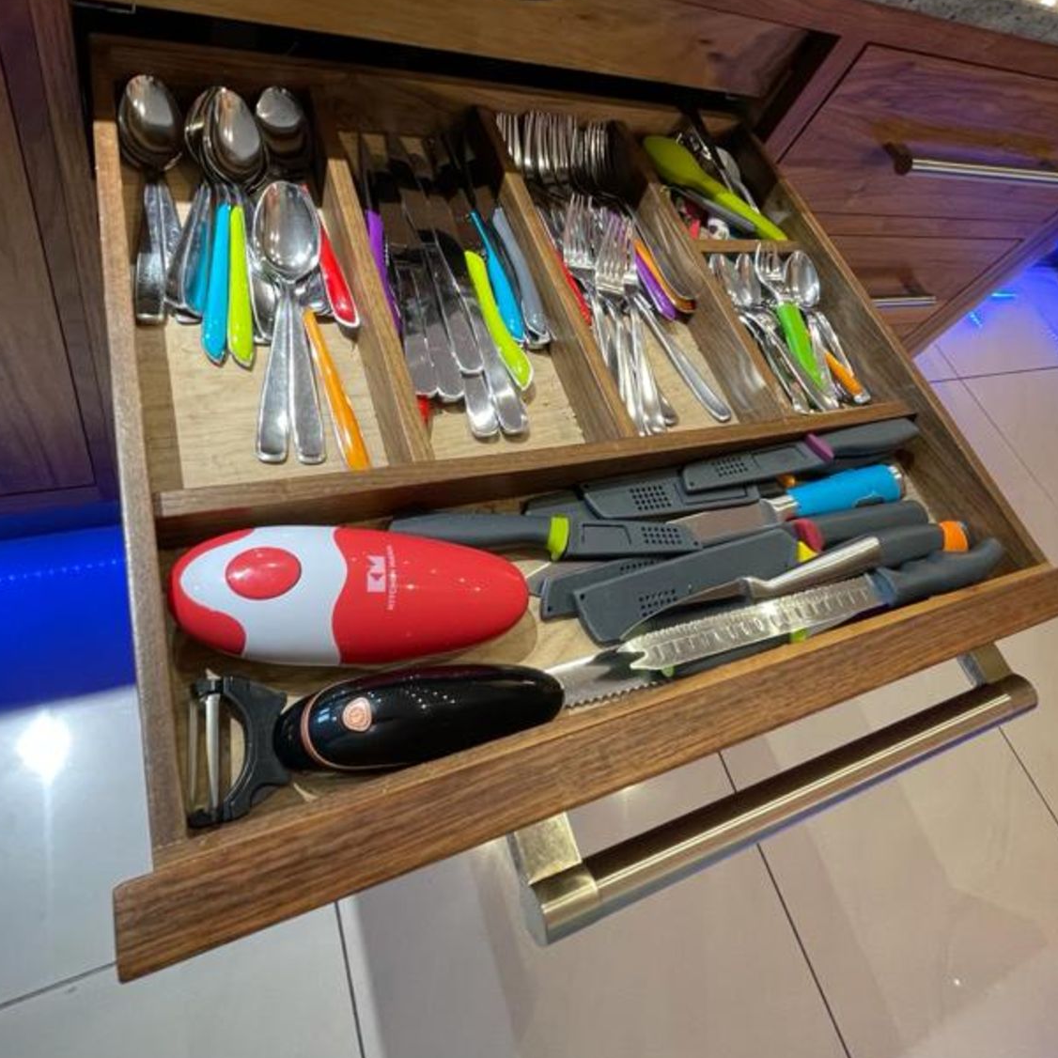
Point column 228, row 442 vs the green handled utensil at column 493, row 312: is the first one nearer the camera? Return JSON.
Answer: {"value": true}
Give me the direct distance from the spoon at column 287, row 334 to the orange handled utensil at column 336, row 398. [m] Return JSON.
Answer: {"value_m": 0.053}
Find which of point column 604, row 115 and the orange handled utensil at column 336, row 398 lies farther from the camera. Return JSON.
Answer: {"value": "point column 604, row 115"}
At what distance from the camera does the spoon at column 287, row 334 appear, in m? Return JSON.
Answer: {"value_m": 0.554}
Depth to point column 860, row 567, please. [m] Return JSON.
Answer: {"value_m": 0.558}
